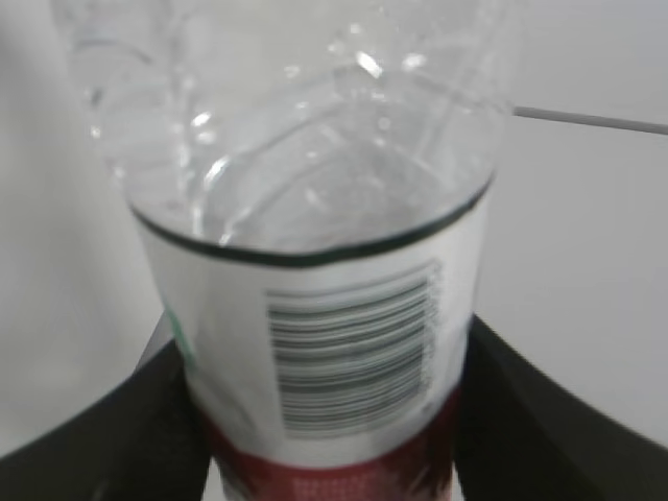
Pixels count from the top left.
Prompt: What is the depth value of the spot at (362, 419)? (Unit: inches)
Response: 2.7

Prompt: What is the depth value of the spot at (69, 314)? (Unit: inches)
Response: 8.1

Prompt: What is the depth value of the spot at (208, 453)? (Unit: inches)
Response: 3.9

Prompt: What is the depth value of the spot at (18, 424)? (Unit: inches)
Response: 7.5

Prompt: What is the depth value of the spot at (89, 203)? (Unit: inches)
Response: 8.1

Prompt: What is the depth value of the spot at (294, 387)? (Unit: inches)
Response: 2.5

